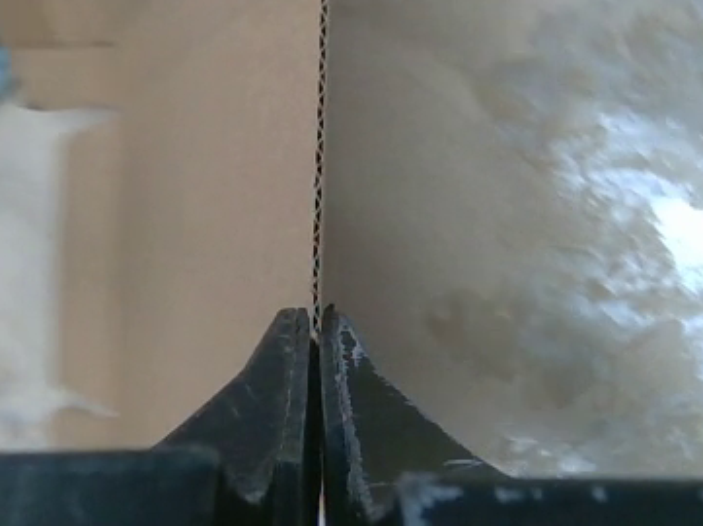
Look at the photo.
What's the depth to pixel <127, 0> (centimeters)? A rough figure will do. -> It's 29 centimeters away.
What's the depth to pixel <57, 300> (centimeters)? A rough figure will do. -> It's 34 centimeters away.
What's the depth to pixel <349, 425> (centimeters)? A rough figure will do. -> It's 9 centimeters away.
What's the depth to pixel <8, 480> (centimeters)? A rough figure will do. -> It's 3 centimeters away.
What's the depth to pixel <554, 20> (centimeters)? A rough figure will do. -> It's 26 centimeters away.
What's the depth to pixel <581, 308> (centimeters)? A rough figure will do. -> It's 25 centimeters away.
